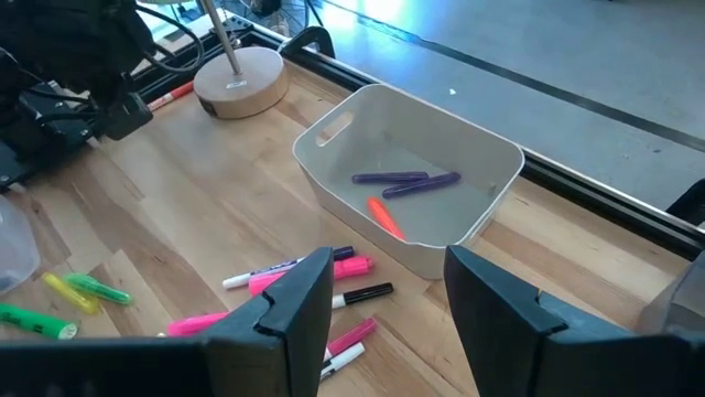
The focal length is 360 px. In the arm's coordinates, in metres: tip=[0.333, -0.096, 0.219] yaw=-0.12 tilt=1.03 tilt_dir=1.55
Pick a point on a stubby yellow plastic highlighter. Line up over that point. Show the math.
Stubby yellow plastic highlighter: at (84, 302)
Where the gripper would land: (421, 395)
Error right in the picture ≈ -0.334 m
Error up in the picture ≈ 0.088 m
Picture right, in the arm's axes = (cos(yaw), sin(yaw)) = (cos(-0.12), sin(-0.12)) = (0.993, -0.120)
Picture up, in the arm's axes = (-sin(yaw), cos(yaw)) = (0.120, 0.993)
Move = error right · picture right + error up · picture up = -0.334 · (0.993, -0.120) + 0.088 · (0.120, 0.993) = (-0.321, 0.127) m
Goal = tip + move = (0.333, -0.096) + (-0.321, 0.127) = (0.012, 0.031) m
Length of the move = √((-0.321)² + 0.127²) = 0.345 m
Lined up before the move (within 0.02 m)? 0.345 ≥ 0.02, so no
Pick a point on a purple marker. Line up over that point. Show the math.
Purple marker: at (442, 181)
Where the gripper would land: (421, 395)
Error right in the picture ≈ 0.045 m
Error up in the picture ≈ 0.212 m
Picture right, in the arm's axes = (cos(yaw), sin(yaw)) = (cos(-0.12), sin(-0.12)) = (0.993, -0.120)
Picture up, in the arm's axes = (-sin(yaw), cos(yaw)) = (0.120, 0.993)
Move = error right · picture right + error up · picture up = 0.045 · (0.993, -0.120) + 0.212 · (0.120, 0.993) = (0.070, 0.205) m
Goal = tip + move = (0.333, -0.096) + (0.070, 0.205) = (0.403, 0.109) m
Length of the move = √(0.070² + 0.205²) = 0.217 m
Lined up before the move (within 0.02 m)? 0.217 ≥ 0.02, so no
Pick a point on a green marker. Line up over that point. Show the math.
Green marker: at (79, 280)
Where the gripper would land: (421, 395)
Error right in the picture ≈ -0.350 m
Error up in the picture ≈ 0.112 m
Picture right, in the arm's axes = (cos(yaw), sin(yaw)) = (cos(-0.12), sin(-0.12)) = (0.993, -0.120)
Picture up, in the arm's axes = (-sin(yaw), cos(yaw)) = (0.120, 0.993)
Move = error right · picture right + error up · picture up = -0.350 · (0.993, -0.120) + 0.112 · (0.120, 0.993) = (-0.334, 0.153) m
Goal = tip + move = (0.333, -0.096) + (-0.334, 0.153) = (-0.001, 0.057) m
Length of the move = √((-0.334)² + 0.153²) = 0.367 m
Lined up before the move (within 0.02 m)? 0.367 ≥ 0.02, so no
